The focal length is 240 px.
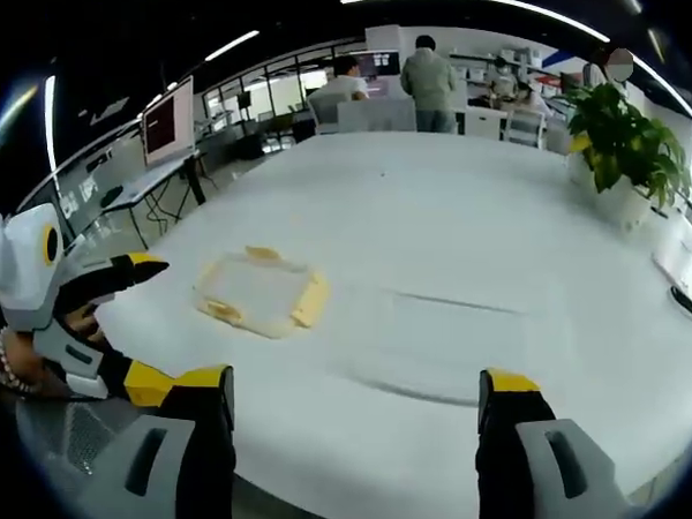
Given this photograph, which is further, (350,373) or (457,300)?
(457,300)

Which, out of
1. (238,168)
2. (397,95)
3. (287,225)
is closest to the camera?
(287,225)

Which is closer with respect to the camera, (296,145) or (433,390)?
(433,390)

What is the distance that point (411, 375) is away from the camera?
7.54 inches

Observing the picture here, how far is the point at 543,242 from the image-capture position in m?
0.297

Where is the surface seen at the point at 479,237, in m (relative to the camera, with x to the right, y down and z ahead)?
(0.200, -0.035, 0.328)

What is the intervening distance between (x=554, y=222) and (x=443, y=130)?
229.4cm

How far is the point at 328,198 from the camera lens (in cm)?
48.6

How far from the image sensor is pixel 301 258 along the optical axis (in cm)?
34.3

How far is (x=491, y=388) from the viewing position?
3.14 inches

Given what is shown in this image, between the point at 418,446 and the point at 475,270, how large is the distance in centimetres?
21.7

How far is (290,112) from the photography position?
420.2 centimetres

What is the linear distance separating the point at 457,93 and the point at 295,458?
3.444m

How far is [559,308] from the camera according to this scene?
20.4 cm

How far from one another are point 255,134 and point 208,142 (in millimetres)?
1088

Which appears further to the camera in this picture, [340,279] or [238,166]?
[238,166]

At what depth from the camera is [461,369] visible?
18.5 cm

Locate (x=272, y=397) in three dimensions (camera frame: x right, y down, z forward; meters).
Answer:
(-0.067, 0.124, 0.190)

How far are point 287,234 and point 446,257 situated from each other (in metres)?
0.252

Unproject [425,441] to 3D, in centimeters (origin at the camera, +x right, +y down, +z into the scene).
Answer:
(6.0, 14.0, 14.3)

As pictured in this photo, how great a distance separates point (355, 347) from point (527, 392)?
169 millimetres

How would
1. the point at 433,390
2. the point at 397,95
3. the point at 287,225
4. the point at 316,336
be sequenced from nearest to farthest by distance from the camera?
the point at 433,390, the point at 316,336, the point at 287,225, the point at 397,95

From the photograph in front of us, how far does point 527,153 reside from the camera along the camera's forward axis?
2.262ft
